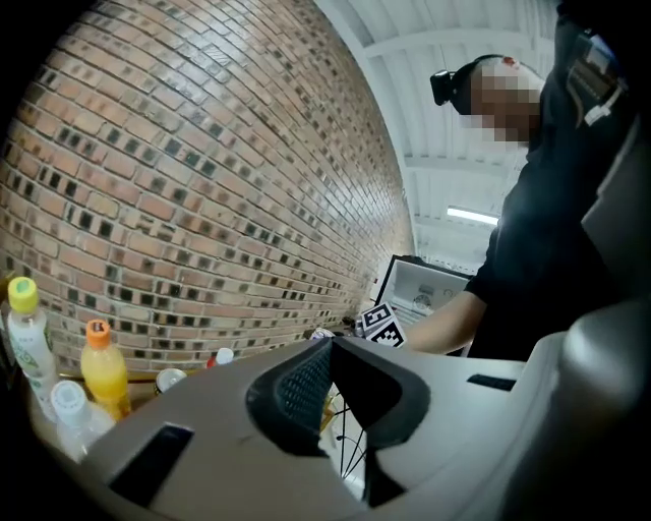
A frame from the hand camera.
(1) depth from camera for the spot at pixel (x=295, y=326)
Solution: 95.7 centimeters
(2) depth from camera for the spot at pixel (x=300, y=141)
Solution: 61.6 centimeters
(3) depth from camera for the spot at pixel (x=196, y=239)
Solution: 43.0 centimeters
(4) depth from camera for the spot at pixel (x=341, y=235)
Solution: 107.4 centimeters
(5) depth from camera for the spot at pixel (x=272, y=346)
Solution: 83.5 centimeters
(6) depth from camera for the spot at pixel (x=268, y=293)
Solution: 72.8 centimeters
